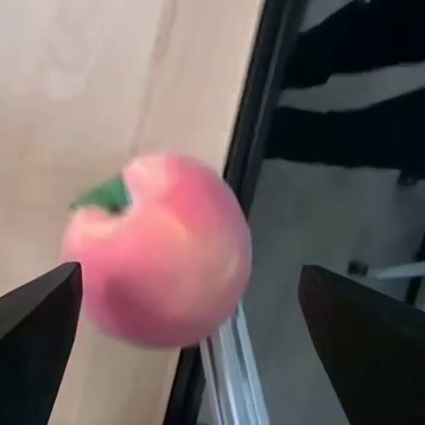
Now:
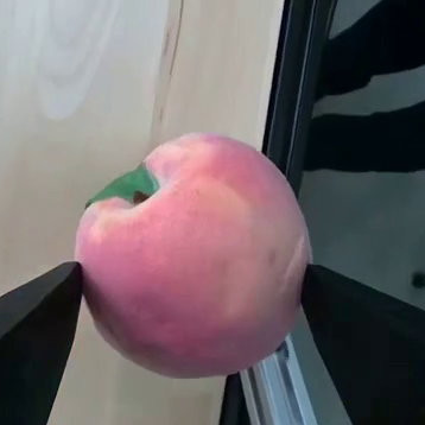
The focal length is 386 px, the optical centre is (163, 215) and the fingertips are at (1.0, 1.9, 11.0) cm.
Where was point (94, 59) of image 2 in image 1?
[94, 54]
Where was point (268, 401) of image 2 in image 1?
[221, 361]
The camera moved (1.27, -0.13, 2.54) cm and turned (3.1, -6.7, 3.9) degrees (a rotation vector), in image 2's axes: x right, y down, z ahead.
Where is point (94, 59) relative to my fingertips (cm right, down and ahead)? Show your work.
In image 1: (94, 54)
Lens distortion: small
Without the rotation = (94, 54) rotated by (-3.1, 6.7, -3.9) degrees = (131, 84)
Parallax in x = 131 − 94 = 37 px
Pixels from centre = 131 − 163 = -32 px
Depth = (focal length × move right − pixels from centre × move ahead) / parallax = (386 × 1.27 − (-32) × 2.54) / 37 = (490.22 − (-81.28)) / 37 = 571.5 / 37 = 15.4 cm
Right of the camera = (x − centre x) × depth / focal length = (94 − 163) × 15.4 / 386 = -2.8 cm
Down from the camera = (y − centre y) × depth / focal length = (59 − 215) × 15.4 / 386 = -6.2 cm
From the fingertips = (right, down, depth) − fingertips = (-2.8, -6.2, 15.4) − (1.0, 1.9, 11.0) = (-3.8, -8.1, 4.4) cm
Between the fingers? no
